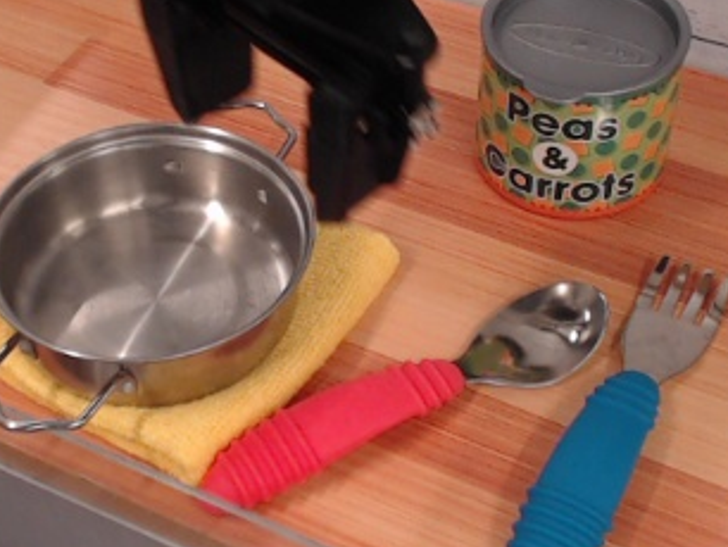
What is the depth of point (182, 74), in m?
0.39
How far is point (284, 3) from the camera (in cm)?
33.9
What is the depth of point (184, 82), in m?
0.40
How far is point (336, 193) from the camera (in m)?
0.37
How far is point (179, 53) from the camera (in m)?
0.39
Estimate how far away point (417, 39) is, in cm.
32.7
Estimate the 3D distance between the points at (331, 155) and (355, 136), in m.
0.01
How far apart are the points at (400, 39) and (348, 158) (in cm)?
3.7
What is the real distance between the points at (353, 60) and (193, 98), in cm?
7.5
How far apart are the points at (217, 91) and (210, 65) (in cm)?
1.1
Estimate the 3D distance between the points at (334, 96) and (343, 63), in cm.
0.9
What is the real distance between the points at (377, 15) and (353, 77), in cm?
1.6
